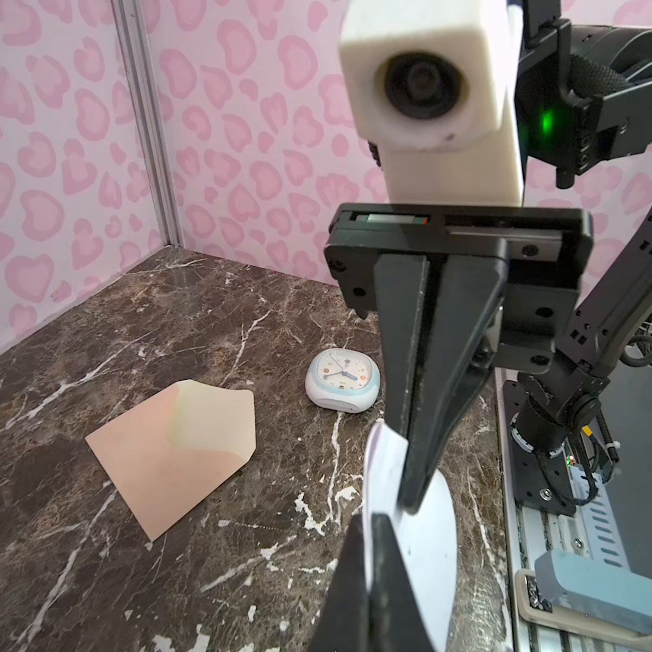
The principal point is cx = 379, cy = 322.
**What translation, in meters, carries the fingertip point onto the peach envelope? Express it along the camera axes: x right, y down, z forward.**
(-0.239, 0.083, 0.339)

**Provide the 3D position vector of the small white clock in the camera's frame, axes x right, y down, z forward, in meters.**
(-0.035, 0.070, 0.512)

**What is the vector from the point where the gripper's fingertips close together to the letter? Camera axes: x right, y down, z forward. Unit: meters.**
(0.021, 0.016, 0.026)

